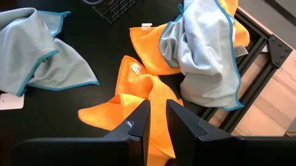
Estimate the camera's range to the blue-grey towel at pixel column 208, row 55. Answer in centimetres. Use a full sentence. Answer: The range from the camera to the blue-grey towel at pixel column 208, row 55 is 26.1 centimetres.
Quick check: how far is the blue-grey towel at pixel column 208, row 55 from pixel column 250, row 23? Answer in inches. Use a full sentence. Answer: A string stretched from the blue-grey towel at pixel column 208, row 55 to pixel column 250, row 23 would measure 8.0 inches.
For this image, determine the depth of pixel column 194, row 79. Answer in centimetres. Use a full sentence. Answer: The distance between the lens and pixel column 194, row 79 is 28.6 centimetres.
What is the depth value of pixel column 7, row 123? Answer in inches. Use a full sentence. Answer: The estimated depth of pixel column 7, row 123 from the camera is 12.5 inches.
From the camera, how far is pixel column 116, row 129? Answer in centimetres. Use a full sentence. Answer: Pixel column 116, row 129 appears at a camera distance of 6.4 centimetres.
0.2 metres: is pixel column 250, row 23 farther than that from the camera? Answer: yes
